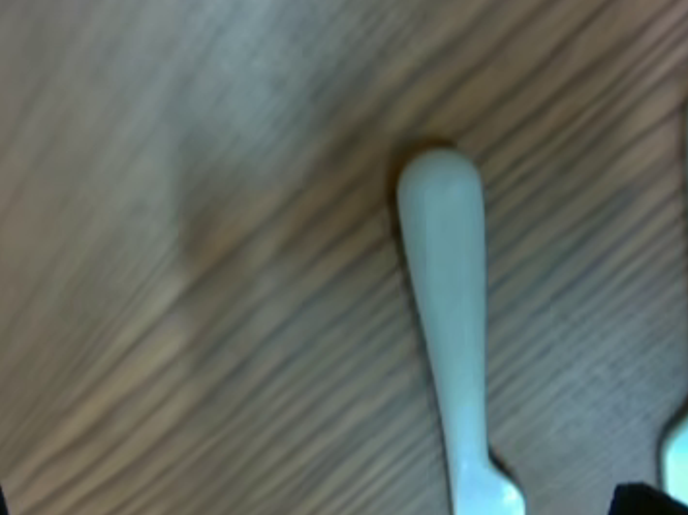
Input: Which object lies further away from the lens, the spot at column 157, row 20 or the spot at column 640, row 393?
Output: My answer is the spot at column 640, row 393.
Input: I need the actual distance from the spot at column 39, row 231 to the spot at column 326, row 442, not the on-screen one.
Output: It's about 11.0 cm.
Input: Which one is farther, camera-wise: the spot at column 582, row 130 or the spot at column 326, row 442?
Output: It's the spot at column 326, row 442.
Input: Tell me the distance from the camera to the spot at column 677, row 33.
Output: Close to 16.6 cm.
